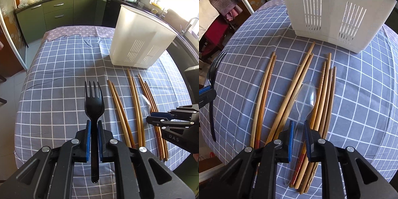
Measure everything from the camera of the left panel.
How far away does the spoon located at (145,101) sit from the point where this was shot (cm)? 21.8 centimetres
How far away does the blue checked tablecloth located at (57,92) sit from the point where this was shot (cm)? 19.1 centimetres
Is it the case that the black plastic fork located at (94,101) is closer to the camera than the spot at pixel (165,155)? yep
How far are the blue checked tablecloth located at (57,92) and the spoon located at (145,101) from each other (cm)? 21.0 centimetres
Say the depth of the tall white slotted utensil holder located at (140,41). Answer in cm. 16.1 centimetres
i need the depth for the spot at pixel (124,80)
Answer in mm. 230 millimetres
